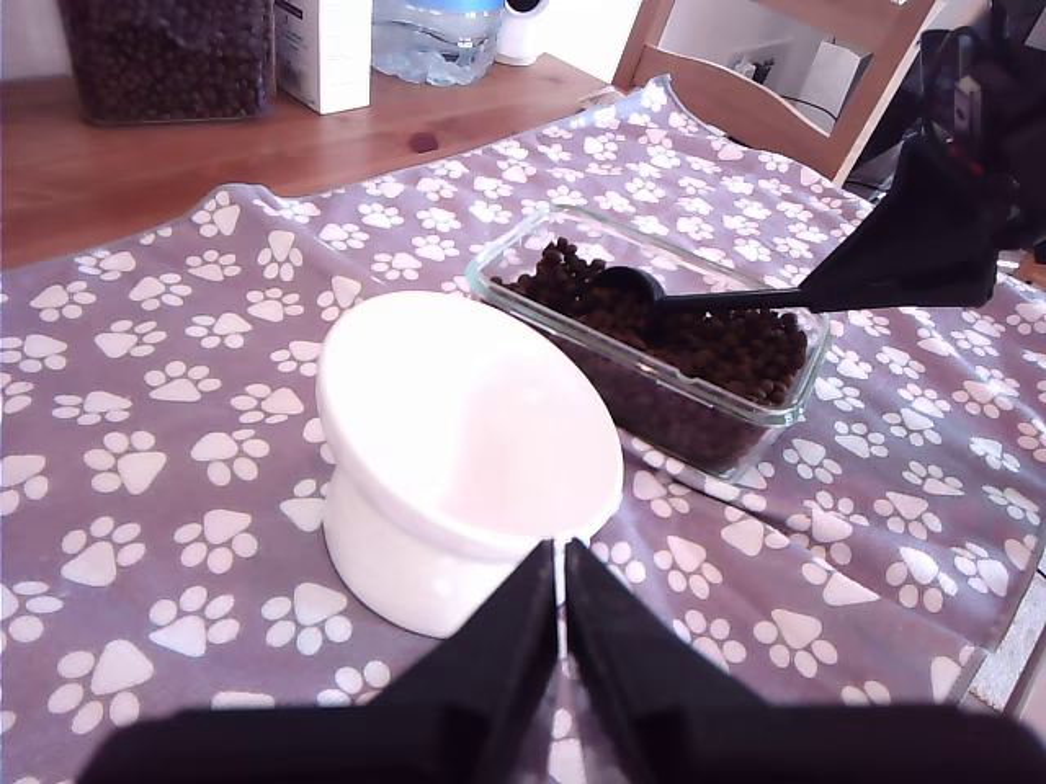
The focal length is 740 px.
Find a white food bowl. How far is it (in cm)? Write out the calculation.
Location: (466, 441)
Endpoints: (322, 526), (566, 356)
Apparent span = sqrt((566 - 322)**2 + (526 - 356)**2) = 297 px
True span ~ 13.2 cm
Distance = focal length * true span / apparent span = 740 * 13.2 / 297 = 32.9 cm
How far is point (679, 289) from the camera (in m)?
0.53
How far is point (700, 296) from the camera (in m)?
0.41
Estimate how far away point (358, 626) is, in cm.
29.3
